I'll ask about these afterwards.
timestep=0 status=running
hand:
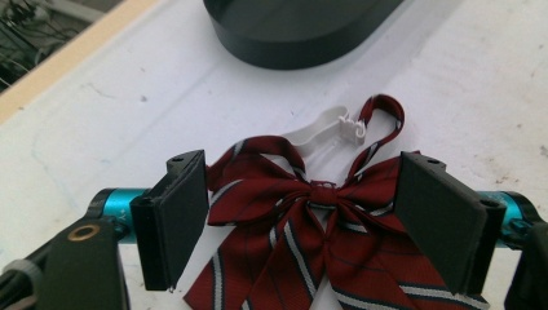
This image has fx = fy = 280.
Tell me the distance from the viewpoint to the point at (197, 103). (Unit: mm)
Roughly 224 millimetres from the viewpoint.
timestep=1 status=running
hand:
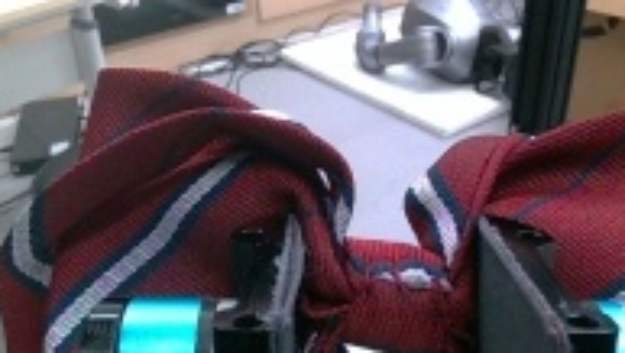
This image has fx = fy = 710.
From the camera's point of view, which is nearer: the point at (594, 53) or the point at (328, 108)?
The point at (594, 53) sits closer.
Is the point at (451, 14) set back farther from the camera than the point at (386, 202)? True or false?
true
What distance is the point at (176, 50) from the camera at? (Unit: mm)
Maybe 2651 millimetres.
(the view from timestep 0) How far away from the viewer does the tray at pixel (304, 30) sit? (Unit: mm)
Roughly 239 millimetres.
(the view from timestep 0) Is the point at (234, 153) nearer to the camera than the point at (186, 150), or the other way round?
the point at (234, 153)
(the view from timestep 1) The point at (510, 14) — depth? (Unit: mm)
I'd say 2466 millimetres.
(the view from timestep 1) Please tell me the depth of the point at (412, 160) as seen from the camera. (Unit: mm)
Somewhere near 2028 millimetres.
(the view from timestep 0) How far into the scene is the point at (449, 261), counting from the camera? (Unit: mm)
Approximately 75 millimetres.
